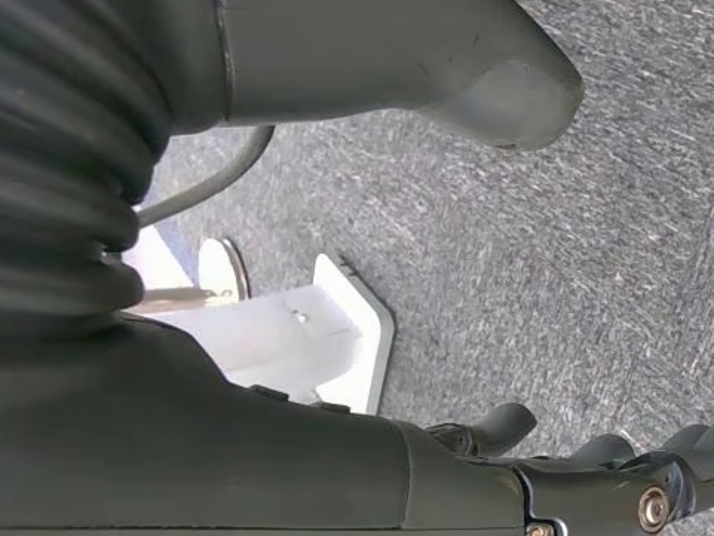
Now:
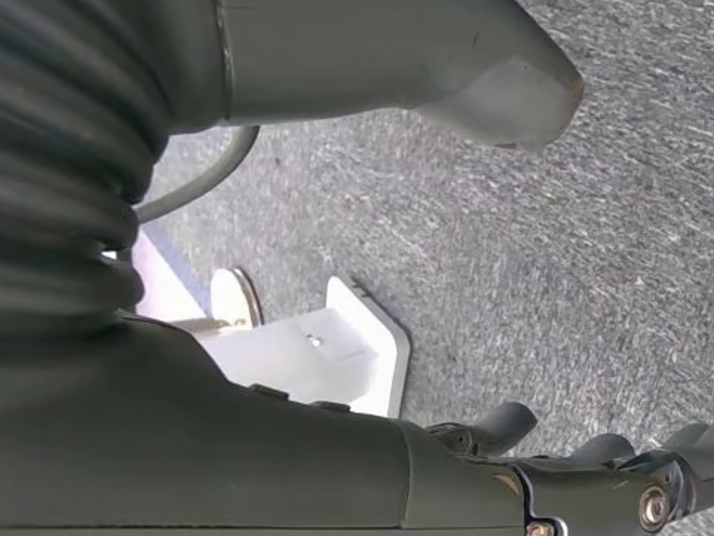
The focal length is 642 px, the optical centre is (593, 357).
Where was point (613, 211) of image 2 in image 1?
[597, 207]
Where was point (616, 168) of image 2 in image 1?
[601, 166]
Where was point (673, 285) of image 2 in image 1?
[650, 283]
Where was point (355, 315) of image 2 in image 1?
[341, 293]
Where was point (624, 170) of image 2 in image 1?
[608, 168]
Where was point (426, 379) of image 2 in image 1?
[409, 360]
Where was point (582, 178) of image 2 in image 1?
[568, 173]
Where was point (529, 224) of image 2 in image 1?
[515, 215]
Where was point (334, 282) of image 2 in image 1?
[322, 259]
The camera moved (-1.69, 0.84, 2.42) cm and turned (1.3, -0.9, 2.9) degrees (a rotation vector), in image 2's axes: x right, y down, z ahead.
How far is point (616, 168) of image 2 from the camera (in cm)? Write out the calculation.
In image 1: (601, 166)
Lens distortion: small
Corrected for the turn = (601, 166) rotated by (-1.3, 0.9, -2.9) degrees = (602, 181)
Shift in x = 602 - 616 = -14 px
Pixels from centre = 602 - 593 = 9 px
Depth = (focal length * move right - pixels from centre * move ahead) / shift = (642 * (-1.69) - 9 * 2.42) / (-14) = (-1084.98 - 21.78) / (-14) = -1106.76 / (-14) = 79.1 cm
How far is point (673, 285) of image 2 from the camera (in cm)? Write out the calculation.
In image 1: (650, 283)
Lens distortion: small
Corrected for the turn = (650, 283) rotated by (-1.3, 0.9, -2.9) degrees = (657, 295)
Shift in x = 657 - 673 = -16 px
Pixels from centre = 657 - 593 = 64 px
Depth = (focal length * move right - pixels from centre * move ahead) / shift = (642 * (-1.69) - 64 * 2.42) / (-16) = (-1084.98 - 154.88) / (-16) = -1239.86 / (-16) = 77.5 cm
